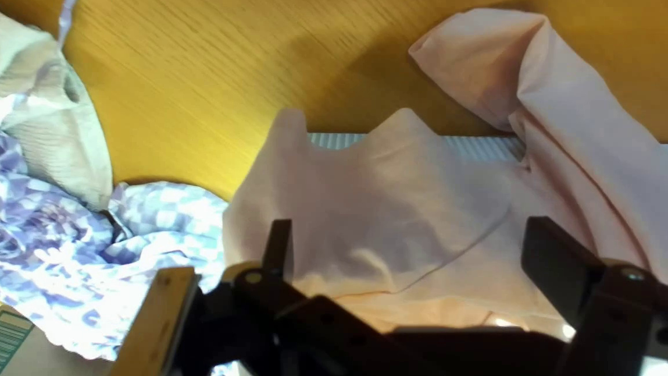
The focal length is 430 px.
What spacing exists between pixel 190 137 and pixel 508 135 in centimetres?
24.3

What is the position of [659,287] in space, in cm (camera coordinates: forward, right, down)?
(11.3, 8.6, 2.6)

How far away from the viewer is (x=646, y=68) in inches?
11.66

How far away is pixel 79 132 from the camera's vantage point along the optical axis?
324mm

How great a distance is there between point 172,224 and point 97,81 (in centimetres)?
12.4

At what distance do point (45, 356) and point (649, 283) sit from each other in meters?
0.507

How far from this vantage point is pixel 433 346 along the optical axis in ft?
0.300

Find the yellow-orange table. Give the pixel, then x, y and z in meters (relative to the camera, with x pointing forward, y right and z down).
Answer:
(206, 66), at (0.305, -0.091, -0.087)

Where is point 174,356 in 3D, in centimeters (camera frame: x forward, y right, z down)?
(8.7, -3.3, 3.4)

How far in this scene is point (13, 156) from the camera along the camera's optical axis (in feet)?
1.087

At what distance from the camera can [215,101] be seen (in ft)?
1.047

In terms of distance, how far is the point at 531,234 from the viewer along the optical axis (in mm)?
158

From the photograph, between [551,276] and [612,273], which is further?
[551,276]

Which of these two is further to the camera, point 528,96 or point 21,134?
point 21,134

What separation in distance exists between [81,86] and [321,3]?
18.3 centimetres

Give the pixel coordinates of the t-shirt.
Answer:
(369, 195)

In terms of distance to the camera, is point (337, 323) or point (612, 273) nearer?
point (337, 323)

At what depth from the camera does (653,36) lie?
0.284 metres

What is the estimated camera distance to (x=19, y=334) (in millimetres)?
429
